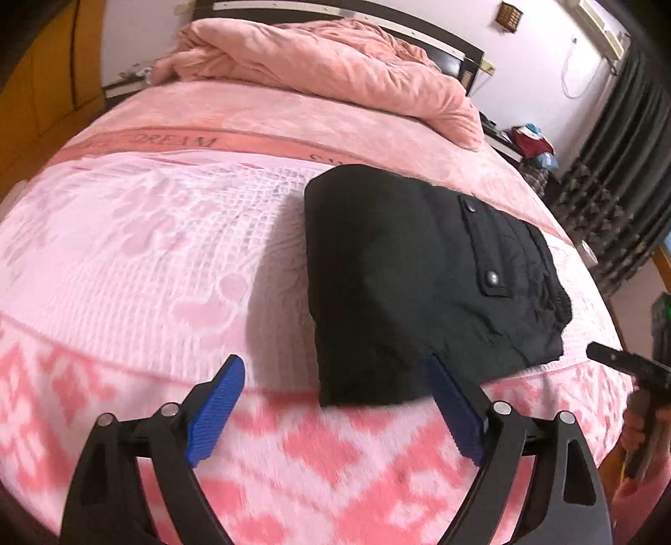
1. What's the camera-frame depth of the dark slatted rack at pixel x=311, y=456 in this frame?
I'd need a view that shows the dark slatted rack, and this one doesn't.
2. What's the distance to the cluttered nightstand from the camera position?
The distance from the camera to the cluttered nightstand is 143.9 centimetres.
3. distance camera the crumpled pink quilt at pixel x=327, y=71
The z-distance from the camera to the crumpled pink quilt at pixel x=327, y=71 is 65.9 centimetres.
